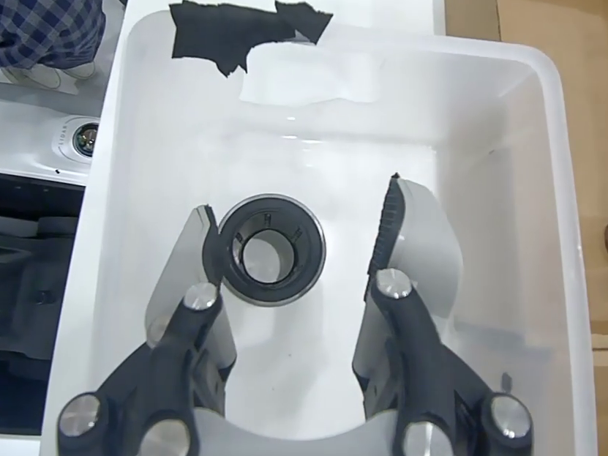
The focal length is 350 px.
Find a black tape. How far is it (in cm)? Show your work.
Position in the image: (222, 34)
Opposite edges: (174, 38), (319, 39)
Span in pixels = √((319 − 174)² + (39 − 38)²) = 145 px
Physical span ≈ 6.3 cm
Distance from the camera = focal length × physical span ÷ span in pixels = 350 × 6.3 ÷ 145 = 15.2 cm
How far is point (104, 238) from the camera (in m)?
0.128
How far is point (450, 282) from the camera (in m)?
0.098
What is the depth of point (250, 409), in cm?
20.9
